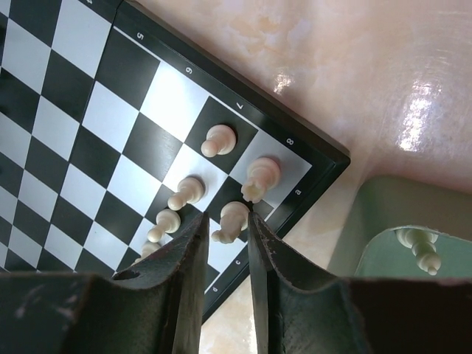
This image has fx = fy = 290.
### Estimate how much forward motion is left before the fingertips come level with the board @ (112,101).
a: 0.062 m
b: 0.120 m
a

### Measure the sideways offset of the board from the jaws.
a: 0.068 m right
b: 0.068 m left
b

